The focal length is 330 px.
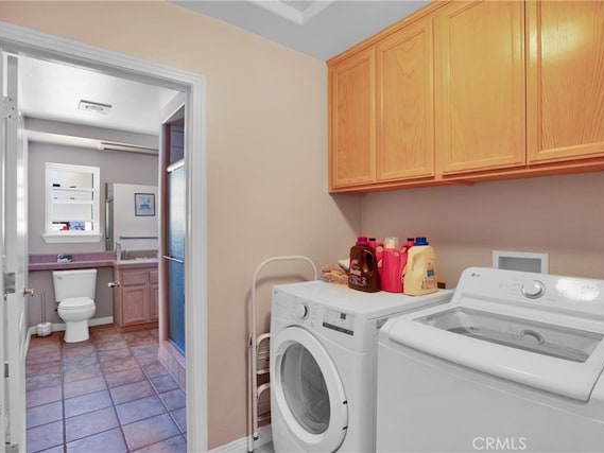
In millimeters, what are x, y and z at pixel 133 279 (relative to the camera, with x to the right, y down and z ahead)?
(-1989, 625, 3879)

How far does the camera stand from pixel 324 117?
88.8 inches

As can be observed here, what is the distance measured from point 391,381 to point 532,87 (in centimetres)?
127

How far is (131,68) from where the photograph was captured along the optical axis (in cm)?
155

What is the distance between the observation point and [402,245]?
198 centimetres

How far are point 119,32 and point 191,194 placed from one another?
0.81 m

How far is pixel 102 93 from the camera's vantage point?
2.87 metres

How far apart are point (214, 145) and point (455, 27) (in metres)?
1.31

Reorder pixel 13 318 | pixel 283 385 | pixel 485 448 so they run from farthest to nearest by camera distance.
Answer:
pixel 283 385 → pixel 13 318 → pixel 485 448

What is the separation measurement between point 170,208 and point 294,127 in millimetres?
1626

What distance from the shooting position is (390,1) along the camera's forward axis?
1643 mm

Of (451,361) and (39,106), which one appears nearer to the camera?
(451,361)

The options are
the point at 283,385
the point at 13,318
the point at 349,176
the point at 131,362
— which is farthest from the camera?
the point at 131,362

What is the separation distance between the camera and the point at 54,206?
4.08 m

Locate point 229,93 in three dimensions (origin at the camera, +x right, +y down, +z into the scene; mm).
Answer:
(-402, -737, 1841)

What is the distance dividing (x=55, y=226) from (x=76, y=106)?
1.72 meters

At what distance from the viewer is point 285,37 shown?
6.43 ft

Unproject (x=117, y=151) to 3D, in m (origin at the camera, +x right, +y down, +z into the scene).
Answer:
(-2.43, -0.99, 4.32)

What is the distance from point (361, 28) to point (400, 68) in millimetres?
331

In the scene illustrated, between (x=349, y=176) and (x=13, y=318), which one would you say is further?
(x=349, y=176)

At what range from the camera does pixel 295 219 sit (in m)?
2.11

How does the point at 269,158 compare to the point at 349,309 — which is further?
the point at 269,158

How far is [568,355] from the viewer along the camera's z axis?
1.02m
